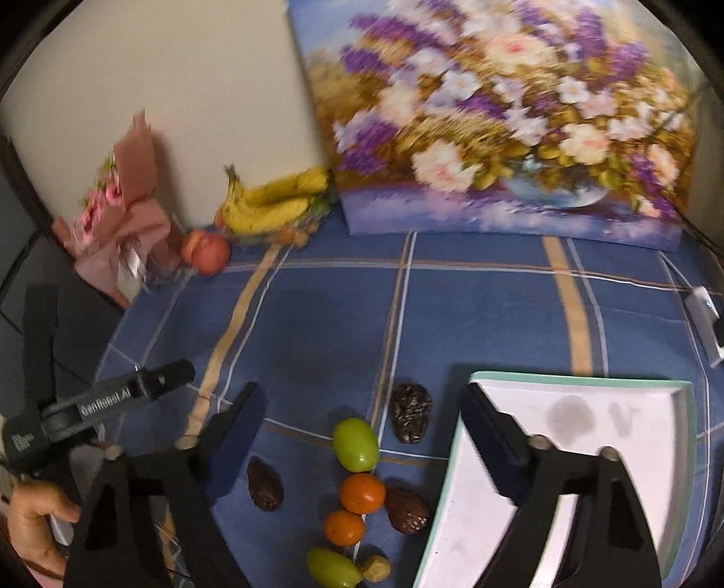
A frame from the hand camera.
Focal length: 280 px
The distance from the green fruit seen at (x=356, y=444) to the spot at (x=532, y=414) is 15.9 cm.
The spot at (x=532, y=414) appears at a camera distance of 19.8 cm.
Depth-wise, the green fruit seen at (x=356, y=444) exceeds the spot at (x=400, y=523) by 5.0 cm.
Relative to the camera, the spot at (x=346, y=291) sits at a depth of 34.6 cm.
